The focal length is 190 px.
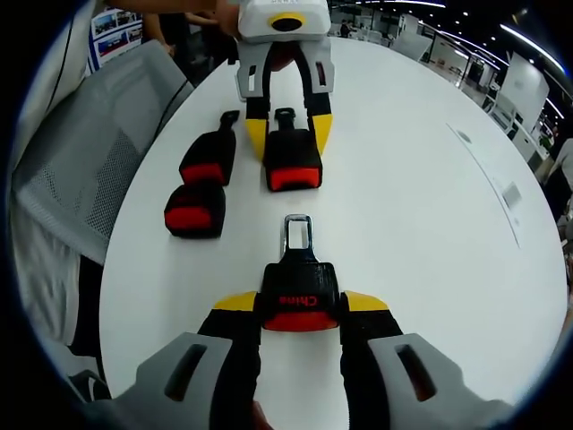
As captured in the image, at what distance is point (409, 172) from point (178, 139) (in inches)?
13.15

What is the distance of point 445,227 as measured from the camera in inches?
6.44

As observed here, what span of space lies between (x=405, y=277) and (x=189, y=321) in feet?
0.597

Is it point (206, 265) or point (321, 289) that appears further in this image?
point (206, 265)

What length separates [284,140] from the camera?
18.0 cm

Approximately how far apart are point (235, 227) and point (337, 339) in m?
0.125

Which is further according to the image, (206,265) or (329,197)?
(329,197)

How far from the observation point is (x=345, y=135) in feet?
0.784

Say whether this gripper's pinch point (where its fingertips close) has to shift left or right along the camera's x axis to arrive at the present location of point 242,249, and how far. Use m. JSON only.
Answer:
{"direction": "left", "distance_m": 0.045}

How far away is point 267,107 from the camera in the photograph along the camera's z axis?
0.161m

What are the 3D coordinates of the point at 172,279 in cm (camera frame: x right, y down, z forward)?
(-10.3, 5.6, 13.3)

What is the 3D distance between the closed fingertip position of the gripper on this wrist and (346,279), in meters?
0.042

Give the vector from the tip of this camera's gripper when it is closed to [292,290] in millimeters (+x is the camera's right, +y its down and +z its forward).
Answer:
(-4, -14, -12)

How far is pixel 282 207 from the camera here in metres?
0.174

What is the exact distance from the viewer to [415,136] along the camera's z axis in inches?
10.16

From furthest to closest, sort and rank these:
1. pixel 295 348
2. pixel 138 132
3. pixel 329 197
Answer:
pixel 138 132
pixel 329 197
pixel 295 348

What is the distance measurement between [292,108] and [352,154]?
0.381 feet

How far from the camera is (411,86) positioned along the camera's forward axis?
0.411 meters

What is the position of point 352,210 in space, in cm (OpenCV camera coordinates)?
(5.7, -0.4, 17.3)

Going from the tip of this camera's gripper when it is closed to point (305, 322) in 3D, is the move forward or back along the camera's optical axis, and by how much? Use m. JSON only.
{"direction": "back", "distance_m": 0.024}

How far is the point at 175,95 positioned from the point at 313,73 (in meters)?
0.369

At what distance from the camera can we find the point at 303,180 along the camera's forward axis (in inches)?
6.65

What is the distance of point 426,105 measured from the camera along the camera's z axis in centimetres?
34.6

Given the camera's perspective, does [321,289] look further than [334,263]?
No

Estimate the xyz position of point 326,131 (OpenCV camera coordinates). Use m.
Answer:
(0.035, -0.086, 0.181)

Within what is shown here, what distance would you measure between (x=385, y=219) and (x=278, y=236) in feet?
0.335

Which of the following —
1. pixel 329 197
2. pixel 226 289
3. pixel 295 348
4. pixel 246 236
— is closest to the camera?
pixel 295 348
